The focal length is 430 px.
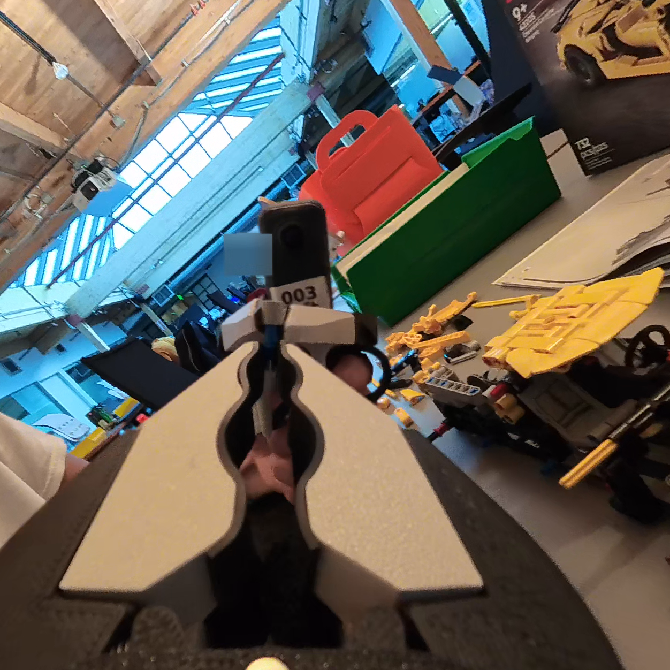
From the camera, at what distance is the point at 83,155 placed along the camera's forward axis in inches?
180.59

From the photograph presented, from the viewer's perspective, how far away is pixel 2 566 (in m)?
0.055

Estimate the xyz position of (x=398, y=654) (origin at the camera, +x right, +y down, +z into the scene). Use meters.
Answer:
(0.007, 0.039, 0.050)

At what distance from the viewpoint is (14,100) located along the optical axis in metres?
3.696

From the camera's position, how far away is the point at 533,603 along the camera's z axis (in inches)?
2.44

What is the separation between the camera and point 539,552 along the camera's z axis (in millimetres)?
71

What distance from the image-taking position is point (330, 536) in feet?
0.223

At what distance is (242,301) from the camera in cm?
444.2

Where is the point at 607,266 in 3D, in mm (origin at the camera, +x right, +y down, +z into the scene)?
(201, -46, 375)

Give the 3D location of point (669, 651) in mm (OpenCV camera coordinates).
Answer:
(101, 100, 138)

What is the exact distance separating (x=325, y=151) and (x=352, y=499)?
1136mm

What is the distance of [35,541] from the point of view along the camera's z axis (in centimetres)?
6.0

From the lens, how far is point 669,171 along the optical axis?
0.463m
